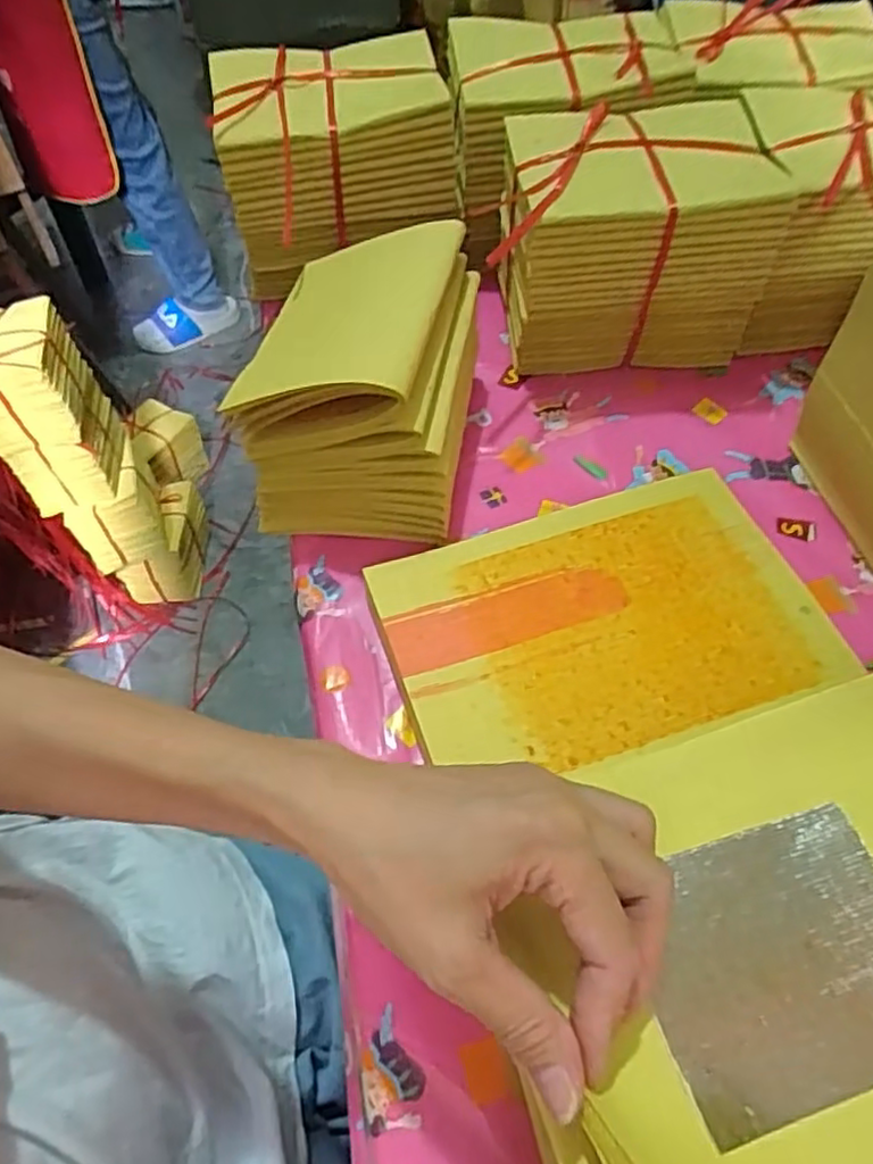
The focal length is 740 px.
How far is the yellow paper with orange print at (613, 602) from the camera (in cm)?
41.7
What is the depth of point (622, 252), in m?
0.464
